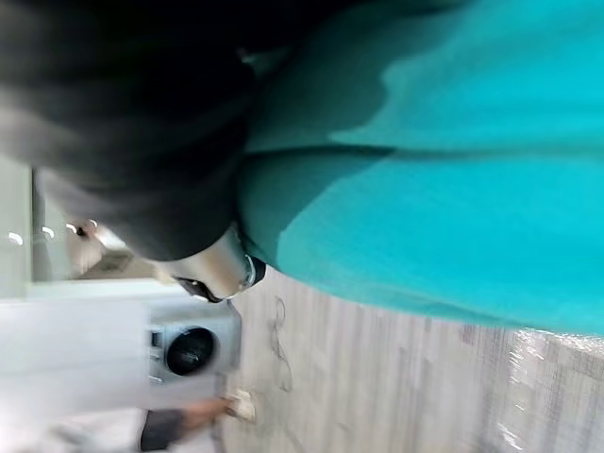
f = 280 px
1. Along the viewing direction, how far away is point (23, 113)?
That's 8.6 cm.
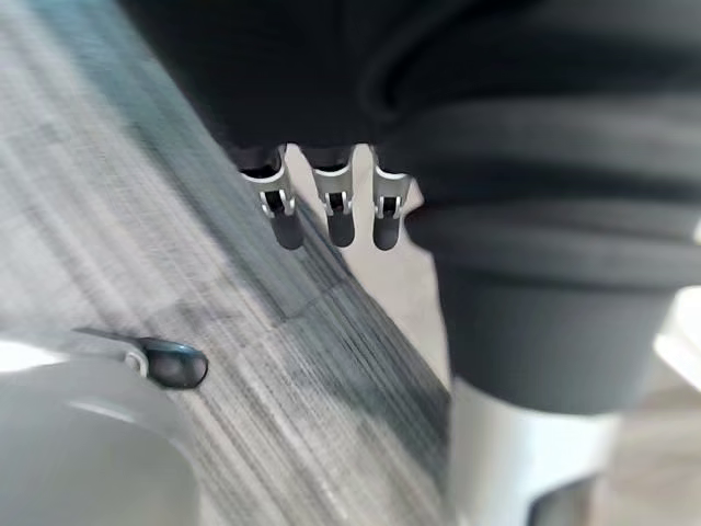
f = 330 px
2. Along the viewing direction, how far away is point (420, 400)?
That's 57.3 cm.
